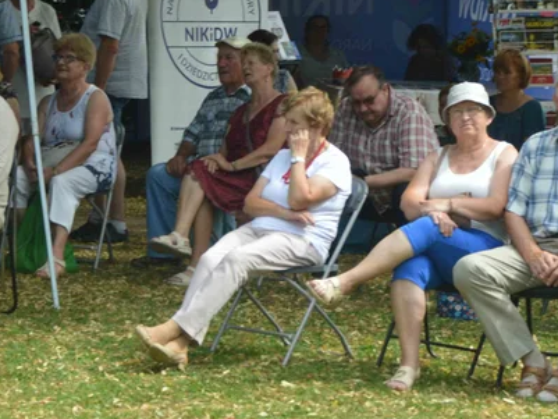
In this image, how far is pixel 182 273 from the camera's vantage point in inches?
409

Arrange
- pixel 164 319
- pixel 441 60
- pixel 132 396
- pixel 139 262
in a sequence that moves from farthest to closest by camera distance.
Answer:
pixel 441 60, pixel 139 262, pixel 164 319, pixel 132 396

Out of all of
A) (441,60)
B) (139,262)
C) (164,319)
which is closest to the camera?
(164,319)

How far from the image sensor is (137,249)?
11772 millimetres

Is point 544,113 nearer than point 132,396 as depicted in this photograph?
No

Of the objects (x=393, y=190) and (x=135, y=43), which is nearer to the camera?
(x=393, y=190)

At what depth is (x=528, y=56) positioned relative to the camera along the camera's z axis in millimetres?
12185

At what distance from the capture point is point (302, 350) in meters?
8.53

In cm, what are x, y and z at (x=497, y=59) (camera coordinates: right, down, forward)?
(120, -83, 1014)

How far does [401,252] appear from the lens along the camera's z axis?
304 inches

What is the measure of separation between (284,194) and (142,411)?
1.57 metres

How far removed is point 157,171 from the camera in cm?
1076

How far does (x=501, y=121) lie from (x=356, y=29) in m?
6.20

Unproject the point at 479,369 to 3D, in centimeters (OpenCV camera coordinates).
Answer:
(88, 70, 812)

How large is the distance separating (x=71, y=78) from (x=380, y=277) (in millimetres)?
2194

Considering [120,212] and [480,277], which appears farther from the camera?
[120,212]

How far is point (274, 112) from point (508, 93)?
1.28 m

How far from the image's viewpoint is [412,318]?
7645 mm

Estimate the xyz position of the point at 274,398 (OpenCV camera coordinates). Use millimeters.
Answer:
(-17, 751, 7365)

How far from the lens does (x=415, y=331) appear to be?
7636 mm

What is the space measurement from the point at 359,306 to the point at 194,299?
2051 millimetres

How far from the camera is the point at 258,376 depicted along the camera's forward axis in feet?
25.6

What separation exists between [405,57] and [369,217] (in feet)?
20.9
